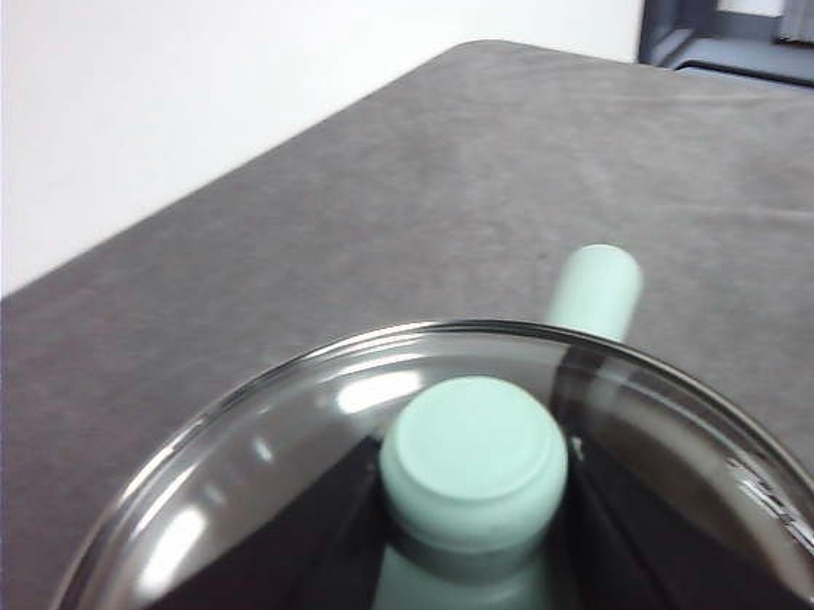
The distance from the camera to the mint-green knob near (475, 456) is 105 millimetres.
